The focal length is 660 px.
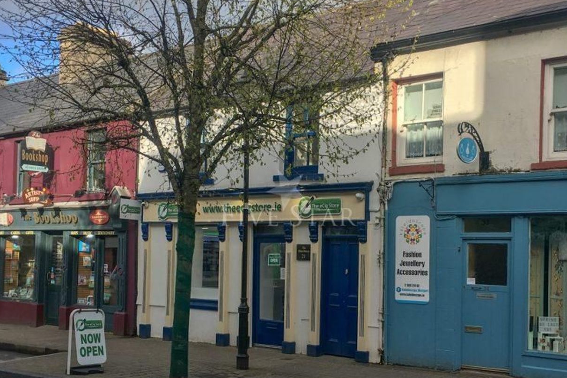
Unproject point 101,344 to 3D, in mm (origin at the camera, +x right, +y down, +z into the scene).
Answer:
(-3158, 2711, 11486)

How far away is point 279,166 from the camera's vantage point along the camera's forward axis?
46.5 ft

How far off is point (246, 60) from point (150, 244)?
7601 millimetres

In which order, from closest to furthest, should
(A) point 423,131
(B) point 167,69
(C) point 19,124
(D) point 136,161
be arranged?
(B) point 167,69
(A) point 423,131
(D) point 136,161
(C) point 19,124

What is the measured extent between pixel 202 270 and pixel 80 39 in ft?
22.0

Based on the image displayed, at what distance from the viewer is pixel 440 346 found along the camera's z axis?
11647 millimetres

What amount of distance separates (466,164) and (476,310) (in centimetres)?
254

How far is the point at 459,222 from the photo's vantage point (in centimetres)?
1169

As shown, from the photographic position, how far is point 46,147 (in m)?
18.5

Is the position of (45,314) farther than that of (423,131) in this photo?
Yes

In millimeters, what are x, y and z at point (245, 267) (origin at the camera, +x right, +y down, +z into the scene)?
(-694, 1422, 11942)

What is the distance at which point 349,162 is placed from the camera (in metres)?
13.1

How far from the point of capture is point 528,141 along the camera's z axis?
10.9 meters

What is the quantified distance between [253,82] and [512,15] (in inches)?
181

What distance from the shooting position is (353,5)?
11.0 meters

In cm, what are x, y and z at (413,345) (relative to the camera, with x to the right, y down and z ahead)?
(236, 285, 1198)

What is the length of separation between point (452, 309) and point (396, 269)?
128 centimetres

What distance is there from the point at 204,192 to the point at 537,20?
801cm

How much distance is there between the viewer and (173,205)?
49.3ft

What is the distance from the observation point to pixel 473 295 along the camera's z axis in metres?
11.5

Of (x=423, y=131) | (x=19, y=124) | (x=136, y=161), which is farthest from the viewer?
(x=19, y=124)

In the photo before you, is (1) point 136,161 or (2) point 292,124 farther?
(1) point 136,161

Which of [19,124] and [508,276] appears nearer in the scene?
[508,276]
